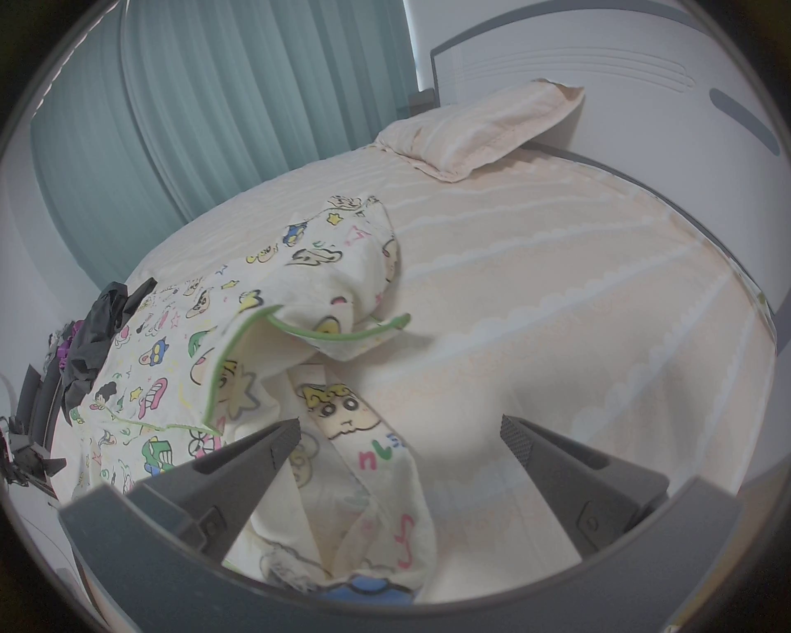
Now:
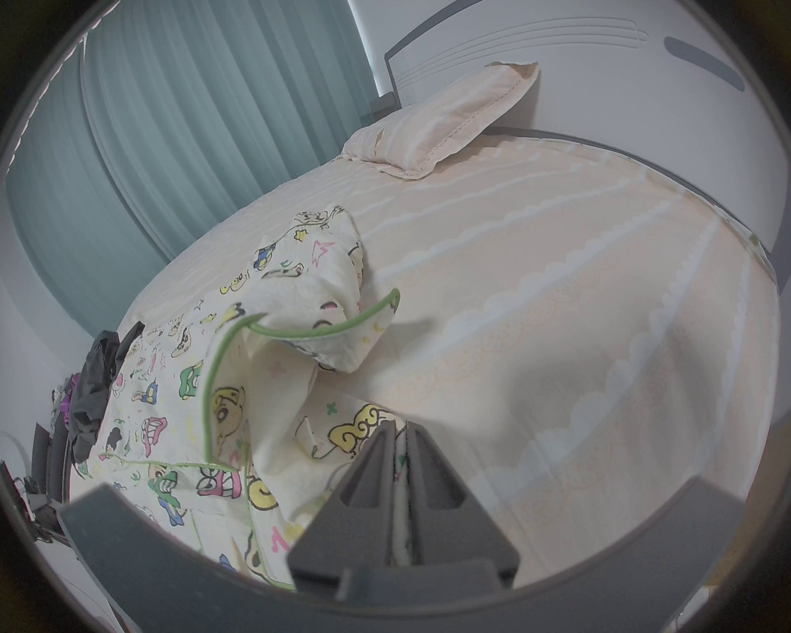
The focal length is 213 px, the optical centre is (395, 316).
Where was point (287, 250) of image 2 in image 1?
[319, 231]
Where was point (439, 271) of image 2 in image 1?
[469, 277]
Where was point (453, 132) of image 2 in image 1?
[492, 141]
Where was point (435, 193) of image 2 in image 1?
[469, 200]
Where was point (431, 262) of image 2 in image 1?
[462, 267]
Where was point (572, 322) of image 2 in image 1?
[582, 343]
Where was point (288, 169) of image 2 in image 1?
[317, 146]
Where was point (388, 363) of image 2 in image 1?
[416, 354]
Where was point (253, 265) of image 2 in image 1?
[283, 240]
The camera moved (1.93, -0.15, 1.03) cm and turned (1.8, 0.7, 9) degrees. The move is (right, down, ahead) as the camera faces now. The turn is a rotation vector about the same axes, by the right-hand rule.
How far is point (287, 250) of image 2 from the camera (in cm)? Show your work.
Same point in image 1: (319, 231)
Lens distortion: too large to triangulate
Estimated depth ≈ 23.6 cm
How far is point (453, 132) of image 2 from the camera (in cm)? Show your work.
Same point in image 1: (492, 141)
Lens distortion: too large to triangulate
Estimated depth ≈ 32.4 cm
